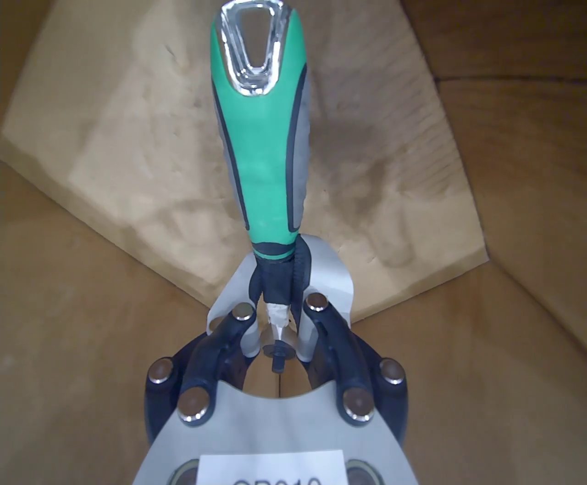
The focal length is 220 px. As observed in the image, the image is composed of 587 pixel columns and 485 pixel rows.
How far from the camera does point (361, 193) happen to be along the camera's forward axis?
5.39 inches

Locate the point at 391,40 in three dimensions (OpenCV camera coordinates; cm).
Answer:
(4.7, -9.2, 9.3)

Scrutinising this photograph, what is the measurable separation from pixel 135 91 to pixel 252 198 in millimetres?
95

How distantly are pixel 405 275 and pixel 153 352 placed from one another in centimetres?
19.3

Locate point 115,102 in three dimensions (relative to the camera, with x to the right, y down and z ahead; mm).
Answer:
(-89, -73, 107)

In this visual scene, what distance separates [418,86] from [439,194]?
66mm

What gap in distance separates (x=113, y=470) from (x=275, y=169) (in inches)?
6.51

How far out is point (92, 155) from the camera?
0.405 feet

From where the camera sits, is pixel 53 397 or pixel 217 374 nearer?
pixel 217 374

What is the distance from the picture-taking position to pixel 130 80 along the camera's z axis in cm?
10.2

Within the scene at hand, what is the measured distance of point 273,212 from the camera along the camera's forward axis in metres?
0.08

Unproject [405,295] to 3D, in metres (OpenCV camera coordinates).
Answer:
(0.101, 0.046, 0.187)

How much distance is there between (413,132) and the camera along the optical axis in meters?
0.12

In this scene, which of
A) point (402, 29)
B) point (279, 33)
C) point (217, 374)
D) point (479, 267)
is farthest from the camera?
point (479, 267)

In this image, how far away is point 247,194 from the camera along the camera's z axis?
0.235ft

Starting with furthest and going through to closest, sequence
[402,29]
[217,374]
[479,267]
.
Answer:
[479,267], [402,29], [217,374]

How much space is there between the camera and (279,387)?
219 mm

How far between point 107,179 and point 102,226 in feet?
0.13

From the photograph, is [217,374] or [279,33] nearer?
[279,33]

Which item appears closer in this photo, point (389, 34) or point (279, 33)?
point (279, 33)

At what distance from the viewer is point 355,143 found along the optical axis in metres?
0.12

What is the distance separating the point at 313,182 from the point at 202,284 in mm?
123

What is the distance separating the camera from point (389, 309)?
194mm
